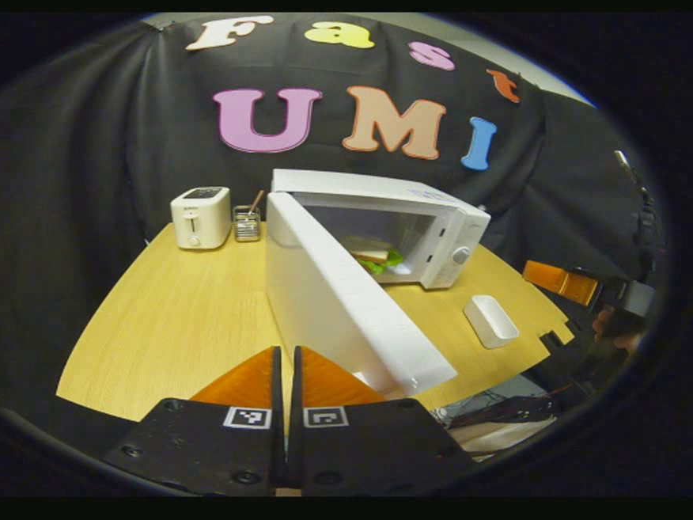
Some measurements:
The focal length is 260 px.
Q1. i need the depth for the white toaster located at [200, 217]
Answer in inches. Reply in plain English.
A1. That's 20 in.

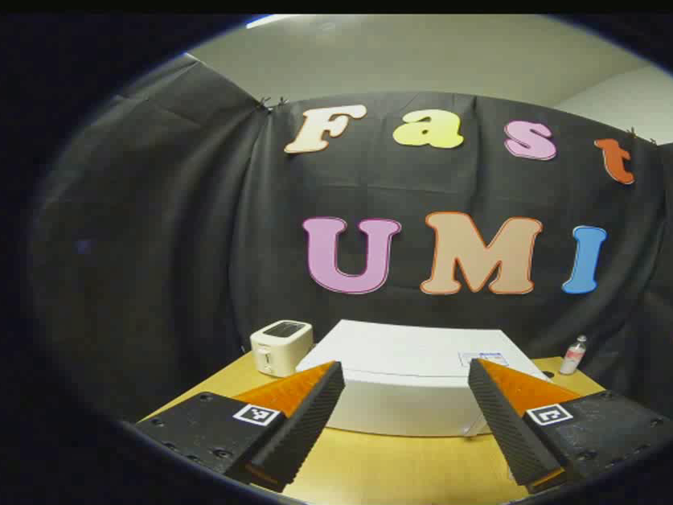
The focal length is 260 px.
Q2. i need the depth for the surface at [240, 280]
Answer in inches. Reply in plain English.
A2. That's 34 in.

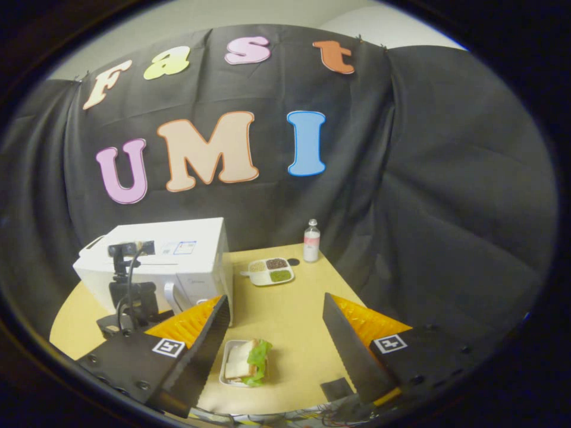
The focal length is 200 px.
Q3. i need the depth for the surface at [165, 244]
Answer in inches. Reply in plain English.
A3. That's 16 in.

